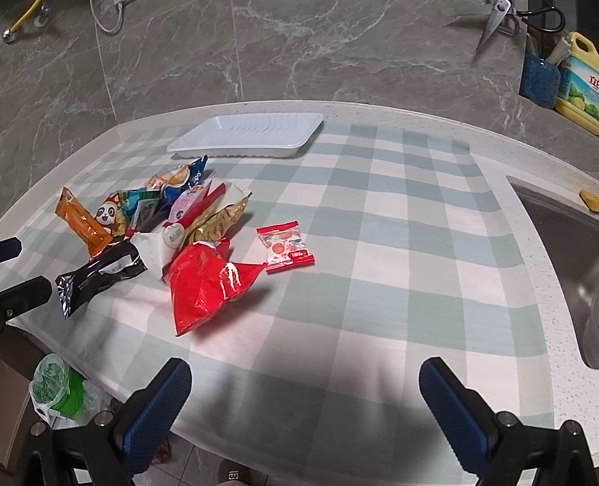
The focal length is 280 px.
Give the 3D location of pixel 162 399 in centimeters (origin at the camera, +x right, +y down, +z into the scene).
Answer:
(-4.8, 5.2, 7.5)

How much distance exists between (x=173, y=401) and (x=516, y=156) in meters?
0.675

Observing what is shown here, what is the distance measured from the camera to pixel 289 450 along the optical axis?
0.134 m

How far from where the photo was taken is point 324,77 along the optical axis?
50.0cm

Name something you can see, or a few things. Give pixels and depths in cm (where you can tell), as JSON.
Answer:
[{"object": "green-lidded bag", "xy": [55, 383]}, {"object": "red bag", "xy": [204, 288], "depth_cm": 17.9}, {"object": "steel sink", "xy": [598, 275]}]

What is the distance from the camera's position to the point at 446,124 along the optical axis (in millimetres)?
471

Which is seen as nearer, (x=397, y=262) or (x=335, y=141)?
(x=397, y=262)

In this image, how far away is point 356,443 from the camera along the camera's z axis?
134 millimetres

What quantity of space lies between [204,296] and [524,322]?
26.8cm

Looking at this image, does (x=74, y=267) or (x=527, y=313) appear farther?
(x=74, y=267)

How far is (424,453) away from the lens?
0.122 m

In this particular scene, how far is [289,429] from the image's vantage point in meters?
0.145

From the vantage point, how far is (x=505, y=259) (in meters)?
0.238

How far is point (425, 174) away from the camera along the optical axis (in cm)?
38.9

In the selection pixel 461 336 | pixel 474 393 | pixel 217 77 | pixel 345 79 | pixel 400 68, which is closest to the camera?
pixel 474 393

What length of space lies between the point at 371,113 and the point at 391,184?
0.784ft

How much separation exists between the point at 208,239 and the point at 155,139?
0.551m

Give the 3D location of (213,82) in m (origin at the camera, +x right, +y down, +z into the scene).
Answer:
(-0.202, -0.389, 0.562)
